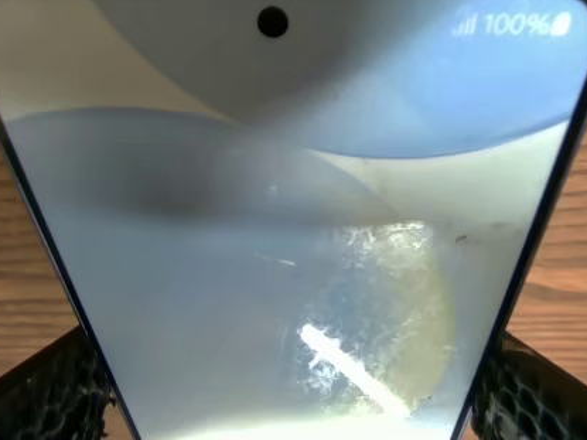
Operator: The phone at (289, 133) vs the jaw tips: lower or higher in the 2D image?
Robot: Higher
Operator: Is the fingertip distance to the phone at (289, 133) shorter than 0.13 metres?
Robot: Yep
